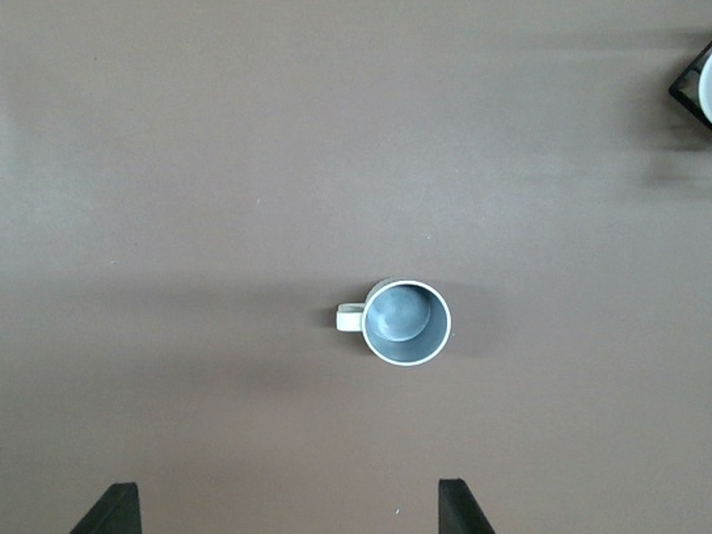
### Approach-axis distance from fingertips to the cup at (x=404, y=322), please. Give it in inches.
16.1 in

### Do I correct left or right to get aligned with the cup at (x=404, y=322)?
right

